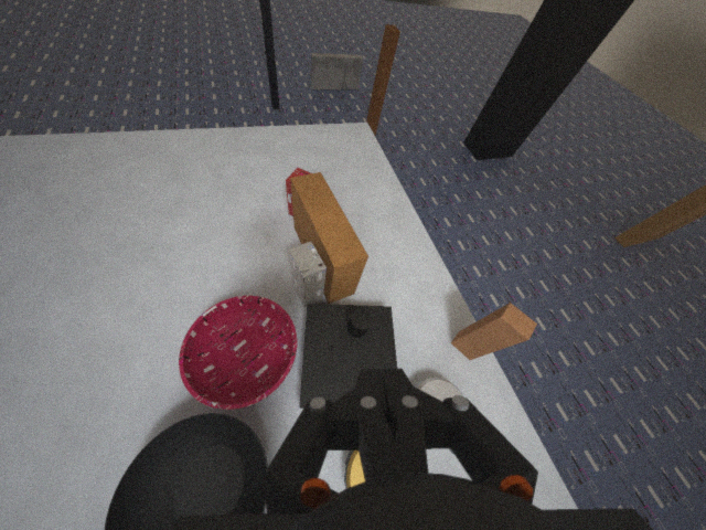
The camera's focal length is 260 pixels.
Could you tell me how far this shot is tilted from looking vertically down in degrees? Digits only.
32
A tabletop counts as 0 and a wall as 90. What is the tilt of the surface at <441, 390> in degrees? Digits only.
0
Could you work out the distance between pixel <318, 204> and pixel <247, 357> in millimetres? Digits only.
253
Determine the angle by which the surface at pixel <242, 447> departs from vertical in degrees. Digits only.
50
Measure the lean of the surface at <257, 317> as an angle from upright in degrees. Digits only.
47
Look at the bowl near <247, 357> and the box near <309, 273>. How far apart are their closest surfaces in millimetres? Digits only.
36
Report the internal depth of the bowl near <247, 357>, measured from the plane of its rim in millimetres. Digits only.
47
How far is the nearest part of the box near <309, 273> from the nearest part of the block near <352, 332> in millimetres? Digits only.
8
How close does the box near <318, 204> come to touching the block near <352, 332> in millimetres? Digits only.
15
